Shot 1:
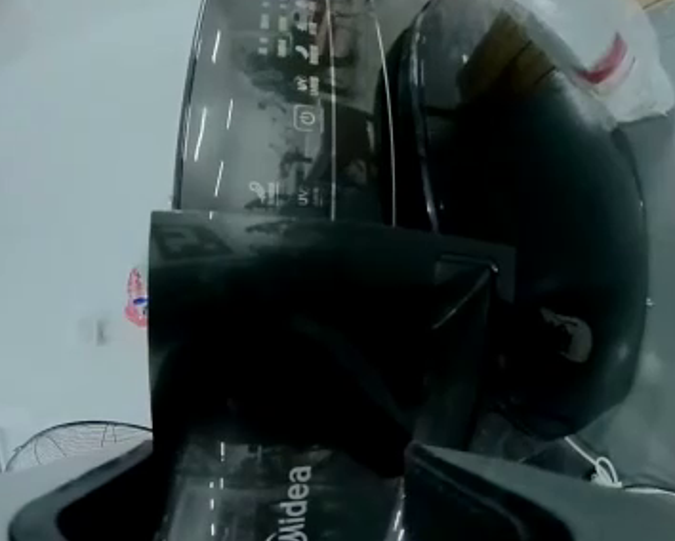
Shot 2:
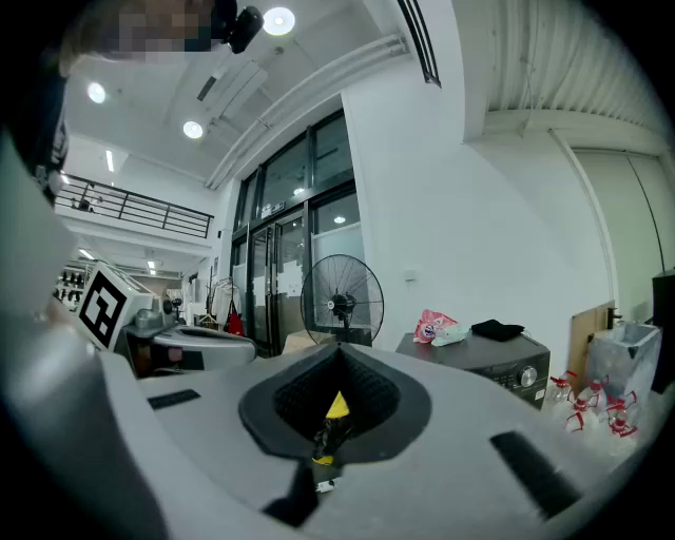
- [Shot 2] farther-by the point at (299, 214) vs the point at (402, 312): 125.6 cm
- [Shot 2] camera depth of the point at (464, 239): 103.8 cm
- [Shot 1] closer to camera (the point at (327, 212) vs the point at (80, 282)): the point at (327, 212)
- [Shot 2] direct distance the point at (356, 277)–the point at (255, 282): 236.0 cm
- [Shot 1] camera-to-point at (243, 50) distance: 16.0 cm
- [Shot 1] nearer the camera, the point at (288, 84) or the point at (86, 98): the point at (288, 84)
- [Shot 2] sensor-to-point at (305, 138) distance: 299.9 cm
